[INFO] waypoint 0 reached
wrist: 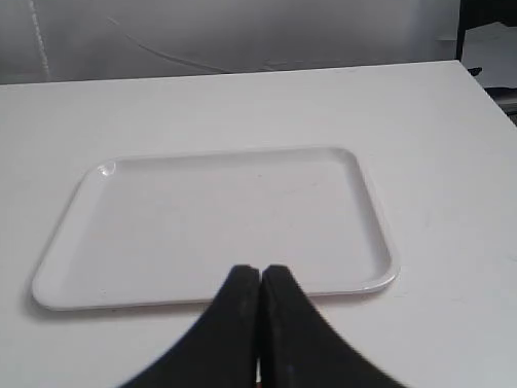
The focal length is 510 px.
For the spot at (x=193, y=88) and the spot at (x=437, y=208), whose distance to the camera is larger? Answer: the spot at (x=193, y=88)
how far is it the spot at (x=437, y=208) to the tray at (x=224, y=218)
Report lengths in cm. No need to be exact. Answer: 18 cm
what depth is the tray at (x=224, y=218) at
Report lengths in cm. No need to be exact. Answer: 43 cm
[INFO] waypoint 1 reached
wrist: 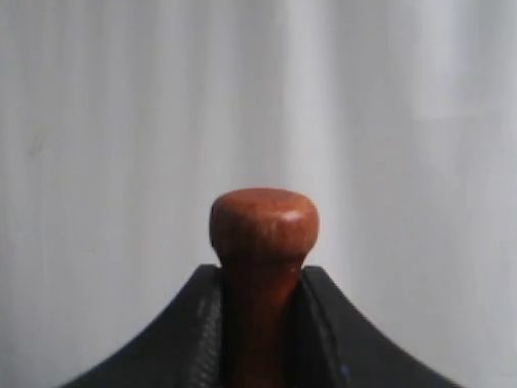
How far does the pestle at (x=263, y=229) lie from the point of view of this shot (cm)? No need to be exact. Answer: 11 cm
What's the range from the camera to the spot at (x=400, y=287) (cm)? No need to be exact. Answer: 53 cm
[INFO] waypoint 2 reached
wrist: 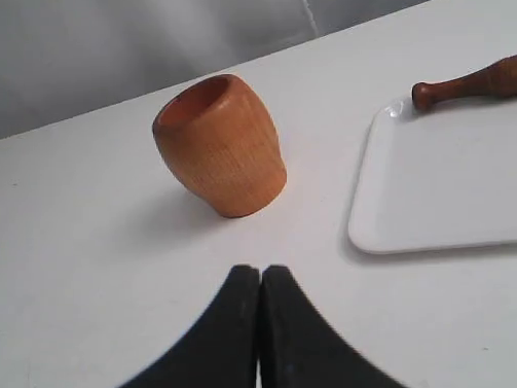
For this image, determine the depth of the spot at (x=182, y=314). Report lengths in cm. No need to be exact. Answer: 41 cm
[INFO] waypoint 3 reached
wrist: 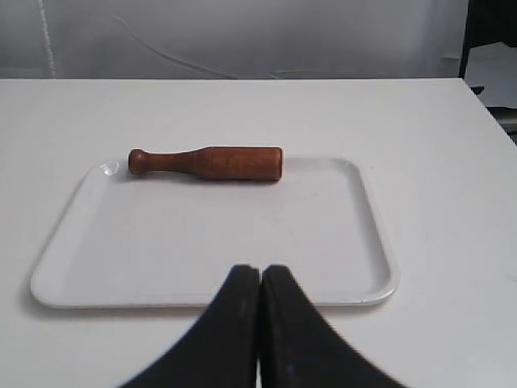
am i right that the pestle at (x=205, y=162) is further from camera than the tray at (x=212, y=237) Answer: yes
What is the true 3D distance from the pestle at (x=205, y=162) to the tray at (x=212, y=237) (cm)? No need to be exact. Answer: 9 cm
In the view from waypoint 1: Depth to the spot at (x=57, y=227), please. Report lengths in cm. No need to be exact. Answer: 85 cm
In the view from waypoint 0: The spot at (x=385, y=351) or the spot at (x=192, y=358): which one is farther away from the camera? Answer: the spot at (x=385, y=351)
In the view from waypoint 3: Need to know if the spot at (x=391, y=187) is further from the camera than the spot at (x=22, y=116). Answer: no
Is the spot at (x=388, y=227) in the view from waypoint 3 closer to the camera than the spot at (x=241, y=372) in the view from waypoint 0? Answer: no
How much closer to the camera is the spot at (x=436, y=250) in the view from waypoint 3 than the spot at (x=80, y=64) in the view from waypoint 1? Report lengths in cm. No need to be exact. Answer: 41 cm
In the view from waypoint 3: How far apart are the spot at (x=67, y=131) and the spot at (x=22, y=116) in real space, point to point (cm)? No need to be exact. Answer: 7 cm
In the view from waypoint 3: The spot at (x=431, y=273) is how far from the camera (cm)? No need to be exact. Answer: 39 cm
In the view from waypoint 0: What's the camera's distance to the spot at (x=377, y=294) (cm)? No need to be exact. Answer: 36 cm
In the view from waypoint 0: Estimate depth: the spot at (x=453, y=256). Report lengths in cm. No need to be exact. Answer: 39 cm
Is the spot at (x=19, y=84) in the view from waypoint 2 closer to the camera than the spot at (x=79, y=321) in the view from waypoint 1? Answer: no
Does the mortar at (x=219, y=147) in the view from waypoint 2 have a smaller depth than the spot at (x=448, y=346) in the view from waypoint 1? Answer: yes
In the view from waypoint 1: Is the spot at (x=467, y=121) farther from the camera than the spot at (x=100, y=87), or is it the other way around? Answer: the spot at (x=100, y=87)
